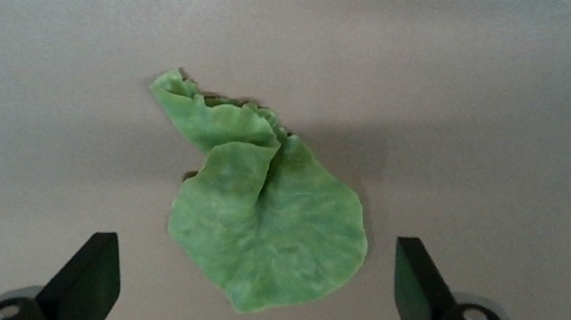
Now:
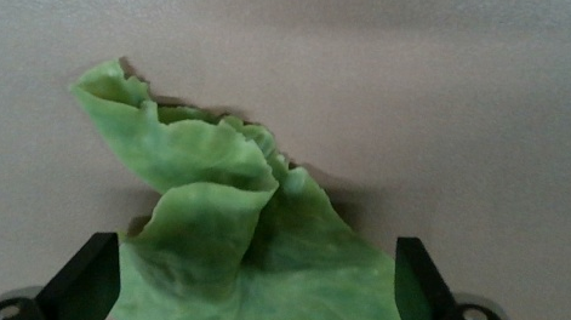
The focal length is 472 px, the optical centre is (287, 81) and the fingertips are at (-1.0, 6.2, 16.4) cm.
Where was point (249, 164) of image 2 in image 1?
[262, 132]
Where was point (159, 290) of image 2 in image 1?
[206, 214]
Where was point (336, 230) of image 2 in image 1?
[319, 174]
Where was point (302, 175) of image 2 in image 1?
[296, 140]
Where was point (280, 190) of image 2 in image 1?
[282, 149]
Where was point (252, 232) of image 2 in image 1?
[265, 175]
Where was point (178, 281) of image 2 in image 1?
[219, 207]
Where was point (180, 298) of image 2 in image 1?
[220, 218]
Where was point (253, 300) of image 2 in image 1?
[266, 224]
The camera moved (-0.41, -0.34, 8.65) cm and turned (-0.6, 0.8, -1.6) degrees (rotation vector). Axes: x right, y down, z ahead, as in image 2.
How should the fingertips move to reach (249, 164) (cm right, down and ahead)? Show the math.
Match in image 1: (262, 132)
Lens distortion: small
With the camera's turn undone = (262, 132) rotated by (0.6, -0.8, 1.6) degrees = (254, 126)
Disparity in y = 126 - 164 = -38 px
Pixels from centre = 126 - 81 = 45 px
Depth = (focal length * move down - pixels from centre * move ahead) / disparity = (472 * (-0.34) - 45 * 8.65) / (-38) = (-160.48 - 389.25) / (-38) = -549.73 / (-38) = 14.5 cm
Right of the camera = (x - centre x) * depth / focal length = (249 - 287) * 14.5 / 472 = -1.2 cm
Down from the camera = (y - centre y) * depth / focal length = (164 - 81) * 14.5 / 472 = 2.5 cm
Offset = (right, down, depth) - fingertips = (-1.2, 2.5, 14.5) - (-1.0, 6.2, 16.4) = (-0.2, -3.7, -1.9) cm
Is that point where the fingertips would close? no
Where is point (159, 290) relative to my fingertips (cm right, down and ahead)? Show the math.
Match in image 1: (206, 214)
Lens distortion: small
With the camera's turn undone = (206, 214) rotated by (0.6, -0.8, 1.6) degrees = (196, 207)
Disparity in y = 207 - 290 = -83 px
Pixels from centre = 207 - 81 = 126 px
Depth = (focal length * move down - pixels from centre * move ahead) / disparity = (472 * (-0.34) - 126 * 8.65) / (-83) = (-160.48 - 1089.9) / (-83) = -1250.38 / (-83) = 15.1 cm
Right of the camera = (x - centre x) * depth / focal length = (159 - 287) * 15.1 / 472 = -4.1 cm
Down from the camera = (y - centre y) * depth / focal length = (290 - 81) * 15.1 / 472 = 6.7 cm
Offset = (right, down, depth) - fingertips = (-4.1, 6.7, 15.1) - (-1.0, 6.2, 16.4) = (-3.1, 0.5, -1.3) cm
Is that point where the fingertips would close? maybe
